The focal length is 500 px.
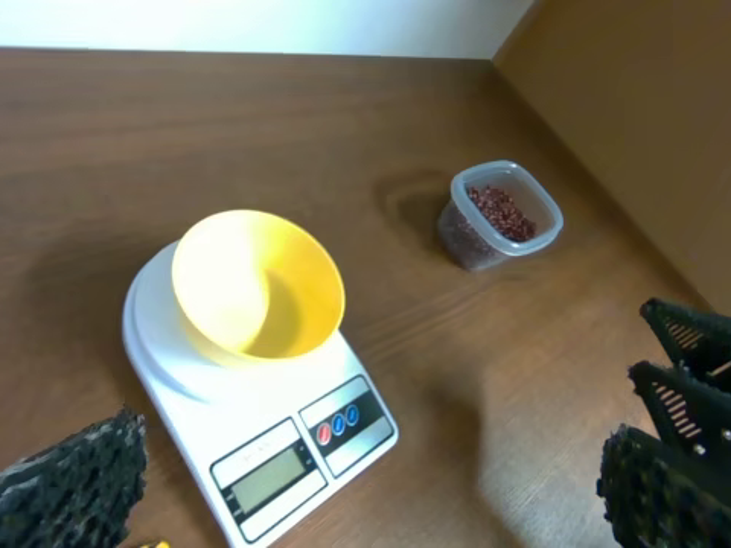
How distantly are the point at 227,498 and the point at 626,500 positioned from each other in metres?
0.279

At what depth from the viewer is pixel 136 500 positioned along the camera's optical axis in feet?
0.313

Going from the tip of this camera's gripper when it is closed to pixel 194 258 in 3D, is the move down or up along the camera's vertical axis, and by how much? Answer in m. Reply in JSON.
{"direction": "up", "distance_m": 0.045}

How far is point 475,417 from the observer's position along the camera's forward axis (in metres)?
0.467

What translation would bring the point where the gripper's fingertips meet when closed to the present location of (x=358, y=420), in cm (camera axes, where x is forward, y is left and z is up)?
(29.2, 0.7, -8.1)

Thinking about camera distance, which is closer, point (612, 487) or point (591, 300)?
point (612, 487)

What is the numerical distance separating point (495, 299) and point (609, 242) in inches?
13.58

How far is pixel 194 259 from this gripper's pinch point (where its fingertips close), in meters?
0.281

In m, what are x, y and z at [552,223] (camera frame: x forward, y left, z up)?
(0.611, -0.234, 0.064)

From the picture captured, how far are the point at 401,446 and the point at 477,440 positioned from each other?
8.4 centimetres

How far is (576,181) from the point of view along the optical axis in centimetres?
87.3

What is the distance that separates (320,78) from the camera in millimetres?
672

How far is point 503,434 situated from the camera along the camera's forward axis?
47.2 cm

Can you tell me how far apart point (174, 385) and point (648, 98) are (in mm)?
876

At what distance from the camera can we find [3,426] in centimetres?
29.8

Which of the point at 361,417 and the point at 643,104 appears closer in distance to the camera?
the point at 361,417

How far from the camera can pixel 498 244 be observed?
20.71 inches

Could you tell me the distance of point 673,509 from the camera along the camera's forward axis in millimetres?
76

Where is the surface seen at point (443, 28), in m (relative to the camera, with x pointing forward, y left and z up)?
(0.830, -0.133, 0.416)

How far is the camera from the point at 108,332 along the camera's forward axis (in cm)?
35.7

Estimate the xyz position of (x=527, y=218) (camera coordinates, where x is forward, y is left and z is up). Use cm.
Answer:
(64.3, -21.3, 7.3)

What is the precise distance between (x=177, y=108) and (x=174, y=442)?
34.3 centimetres

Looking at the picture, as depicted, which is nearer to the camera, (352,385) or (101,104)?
(352,385)

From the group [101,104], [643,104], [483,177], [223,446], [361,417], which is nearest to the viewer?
[223,446]

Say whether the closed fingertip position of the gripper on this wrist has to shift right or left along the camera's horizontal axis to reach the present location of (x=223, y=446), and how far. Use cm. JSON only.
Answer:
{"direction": "left", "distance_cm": 9.5}

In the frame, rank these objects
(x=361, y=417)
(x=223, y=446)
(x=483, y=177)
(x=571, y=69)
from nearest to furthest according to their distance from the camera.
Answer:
(x=223, y=446) → (x=361, y=417) → (x=483, y=177) → (x=571, y=69)

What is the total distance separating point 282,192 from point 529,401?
0.338 meters
